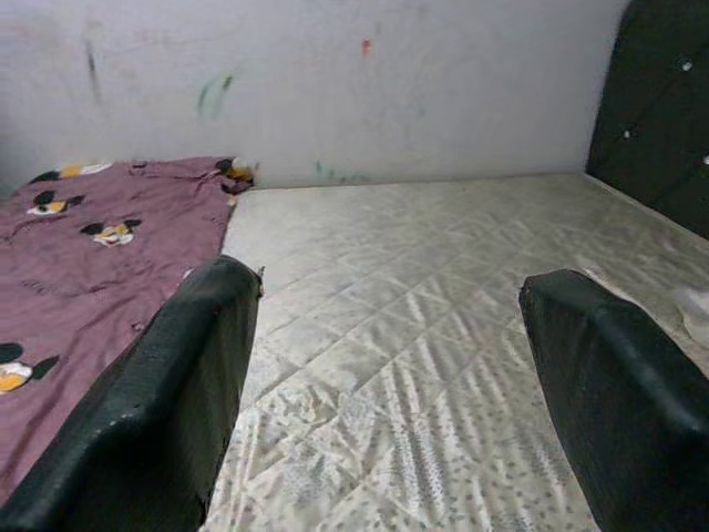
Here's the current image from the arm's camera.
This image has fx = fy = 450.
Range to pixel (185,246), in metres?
0.985
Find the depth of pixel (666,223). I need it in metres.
1.093
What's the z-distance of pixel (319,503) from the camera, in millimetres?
492
